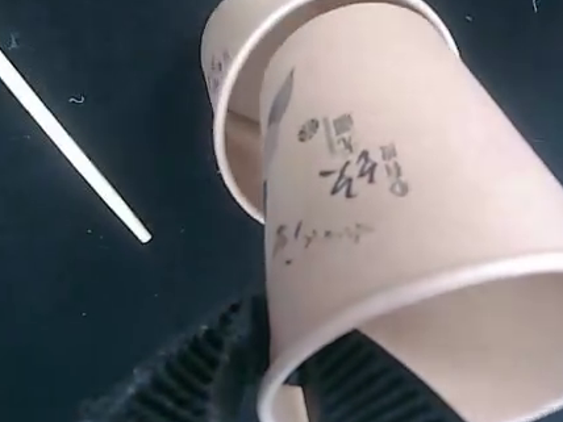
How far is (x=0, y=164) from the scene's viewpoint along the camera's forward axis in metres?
0.230

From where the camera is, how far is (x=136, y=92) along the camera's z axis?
237 millimetres

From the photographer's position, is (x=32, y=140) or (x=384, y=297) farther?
(x=32, y=140)

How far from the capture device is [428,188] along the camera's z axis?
0.105 metres

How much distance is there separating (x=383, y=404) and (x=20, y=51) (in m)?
0.184

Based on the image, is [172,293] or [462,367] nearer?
[462,367]

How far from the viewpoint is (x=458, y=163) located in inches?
4.28

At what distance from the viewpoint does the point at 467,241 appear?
9.6cm

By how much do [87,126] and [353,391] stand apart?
6.80 inches

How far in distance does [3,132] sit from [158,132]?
55mm

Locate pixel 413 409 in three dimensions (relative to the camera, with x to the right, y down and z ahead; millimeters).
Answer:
(22, 32, 95)

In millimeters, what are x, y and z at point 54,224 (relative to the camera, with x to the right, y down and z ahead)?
(-91, 5, 246)

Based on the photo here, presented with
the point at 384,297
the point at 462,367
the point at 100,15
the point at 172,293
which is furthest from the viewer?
the point at 172,293

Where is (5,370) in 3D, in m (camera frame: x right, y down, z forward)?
(-0.119, 0.069, 0.264)

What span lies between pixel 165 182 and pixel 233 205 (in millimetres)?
33

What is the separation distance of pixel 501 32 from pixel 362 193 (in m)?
0.213

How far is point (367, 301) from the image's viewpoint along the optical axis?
0.097 m

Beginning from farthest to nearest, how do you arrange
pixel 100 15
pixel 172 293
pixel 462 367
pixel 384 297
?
pixel 172 293 → pixel 100 15 → pixel 462 367 → pixel 384 297

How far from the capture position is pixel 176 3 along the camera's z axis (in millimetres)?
229

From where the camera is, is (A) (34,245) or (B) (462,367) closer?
(B) (462,367)

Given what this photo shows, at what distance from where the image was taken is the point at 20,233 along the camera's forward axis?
9.56 inches

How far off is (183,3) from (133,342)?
15.2 centimetres

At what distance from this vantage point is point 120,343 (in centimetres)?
27.9
